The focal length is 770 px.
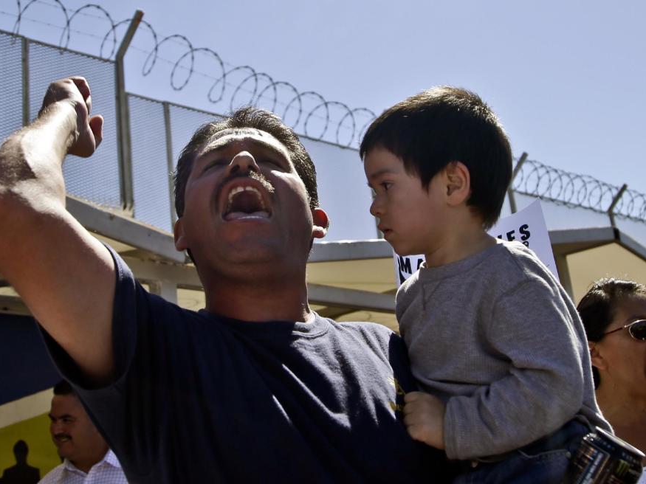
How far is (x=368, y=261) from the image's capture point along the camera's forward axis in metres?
7.43

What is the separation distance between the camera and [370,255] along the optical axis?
720cm

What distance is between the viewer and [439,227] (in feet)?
7.60

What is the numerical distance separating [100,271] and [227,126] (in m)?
1.27

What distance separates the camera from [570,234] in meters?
8.39

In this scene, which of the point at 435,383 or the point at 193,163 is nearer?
the point at 435,383

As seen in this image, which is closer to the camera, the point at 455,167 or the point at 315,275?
the point at 455,167

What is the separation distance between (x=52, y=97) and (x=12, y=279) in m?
0.65

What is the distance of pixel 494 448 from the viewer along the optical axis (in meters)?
2.00

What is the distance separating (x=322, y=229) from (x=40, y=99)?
4547mm

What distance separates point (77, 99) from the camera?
2.09 meters

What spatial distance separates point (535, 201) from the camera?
447 cm

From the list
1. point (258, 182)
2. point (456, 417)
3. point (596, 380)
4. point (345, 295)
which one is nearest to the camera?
point (456, 417)

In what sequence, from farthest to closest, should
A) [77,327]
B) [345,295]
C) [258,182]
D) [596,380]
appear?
[345,295] > [596,380] > [258,182] > [77,327]

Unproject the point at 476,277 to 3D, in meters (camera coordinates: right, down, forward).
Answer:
(0.43, 0.10, 2.17)

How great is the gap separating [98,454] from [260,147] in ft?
12.6

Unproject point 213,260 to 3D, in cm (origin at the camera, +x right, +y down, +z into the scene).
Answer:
(-34, 6, 240)

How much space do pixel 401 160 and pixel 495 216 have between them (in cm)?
36

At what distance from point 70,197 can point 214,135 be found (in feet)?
8.44

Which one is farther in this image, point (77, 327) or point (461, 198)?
point (461, 198)

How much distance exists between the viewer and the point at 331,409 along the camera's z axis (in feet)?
6.66

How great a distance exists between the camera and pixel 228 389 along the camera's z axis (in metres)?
1.92

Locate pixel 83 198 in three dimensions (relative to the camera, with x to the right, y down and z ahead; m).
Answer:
(-2.02, -0.37, 6.50)
